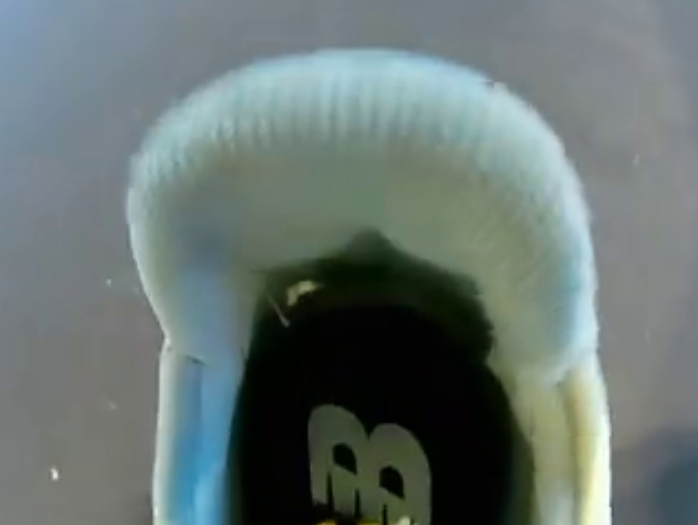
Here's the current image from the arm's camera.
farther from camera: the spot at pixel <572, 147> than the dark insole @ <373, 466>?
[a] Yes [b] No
a
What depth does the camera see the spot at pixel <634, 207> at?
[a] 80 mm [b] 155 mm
b
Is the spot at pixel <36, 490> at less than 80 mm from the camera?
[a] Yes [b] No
b
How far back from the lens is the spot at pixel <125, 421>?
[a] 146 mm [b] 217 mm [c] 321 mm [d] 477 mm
a
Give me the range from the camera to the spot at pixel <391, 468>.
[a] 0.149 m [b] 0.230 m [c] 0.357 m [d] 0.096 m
d
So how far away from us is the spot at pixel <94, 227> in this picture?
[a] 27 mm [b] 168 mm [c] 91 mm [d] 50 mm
b
